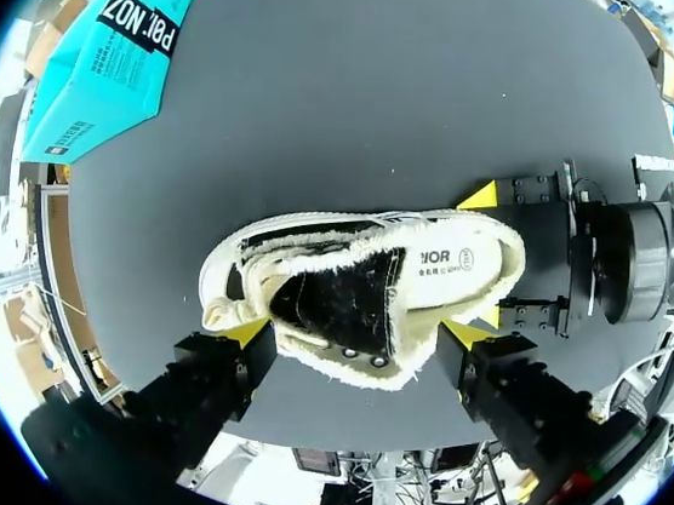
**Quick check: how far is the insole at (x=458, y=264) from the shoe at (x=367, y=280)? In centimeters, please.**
9.4 centimetres.

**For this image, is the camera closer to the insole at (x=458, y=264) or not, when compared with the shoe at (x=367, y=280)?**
No.

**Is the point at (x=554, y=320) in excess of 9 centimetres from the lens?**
Yes.

